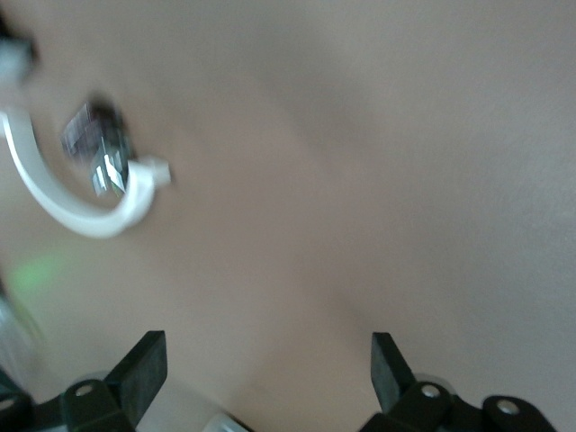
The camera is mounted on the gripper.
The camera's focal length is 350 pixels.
The camera depth at the surface at (413, 174) is 24.9 cm.
Of the two, the surface at (529, 118) and the surface at (184, 327), the one nearest the camera is the surface at (529, 118).
The estimated distance from the surface at (529, 118) to the surface at (184, 327) is 38.2 cm.
In camera coordinates, the surface at (314, 213) has a depth of 28.8 cm.
A straight line from the surface at (314, 213) to the surface at (413, 174) would be 8.3 cm long.
Between the surface at (62, 255) and the surface at (528, 145), the distance is 49.0 cm.
By my estimate, the surface at (62, 255) is 42.8 cm from the camera.
In camera coordinates, the surface at (360, 212) has a depth of 27.4 cm.
